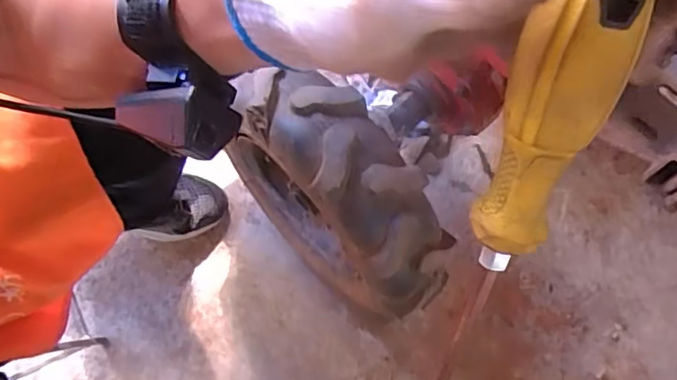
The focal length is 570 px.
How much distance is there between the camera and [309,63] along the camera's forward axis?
25.0 centimetres

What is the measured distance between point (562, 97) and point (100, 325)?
838mm

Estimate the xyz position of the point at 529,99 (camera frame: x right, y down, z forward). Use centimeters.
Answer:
(6.3, -3.0, 18.6)

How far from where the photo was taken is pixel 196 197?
854 mm

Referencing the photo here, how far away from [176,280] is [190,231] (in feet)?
0.26

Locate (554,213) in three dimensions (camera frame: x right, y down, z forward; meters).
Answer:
(0.353, 0.038, 0.925)

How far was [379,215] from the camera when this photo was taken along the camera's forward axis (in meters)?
0.57

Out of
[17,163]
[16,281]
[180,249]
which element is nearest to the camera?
[17,163]

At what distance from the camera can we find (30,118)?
0.42 m

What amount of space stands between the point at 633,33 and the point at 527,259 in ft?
2.67

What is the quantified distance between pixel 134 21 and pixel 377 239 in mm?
356

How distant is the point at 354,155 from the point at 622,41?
1.278 feet

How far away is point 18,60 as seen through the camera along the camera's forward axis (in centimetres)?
34.1

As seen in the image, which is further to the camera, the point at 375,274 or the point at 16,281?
the point at 375,274

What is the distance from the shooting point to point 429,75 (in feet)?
2.36

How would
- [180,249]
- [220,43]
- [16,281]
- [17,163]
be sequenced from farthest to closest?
[180,249] → [16,281] → [17,163] → [220,43]

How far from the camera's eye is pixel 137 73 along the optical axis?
12.49 inches

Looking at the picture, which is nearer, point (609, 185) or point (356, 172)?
point (356, 172)

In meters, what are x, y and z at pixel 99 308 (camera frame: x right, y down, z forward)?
(-0.364, 0.181, 0.862)

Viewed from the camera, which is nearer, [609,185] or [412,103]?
[412,103]

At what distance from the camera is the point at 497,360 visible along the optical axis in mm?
897

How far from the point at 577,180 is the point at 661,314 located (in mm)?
251

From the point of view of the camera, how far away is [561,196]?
0.93 meters
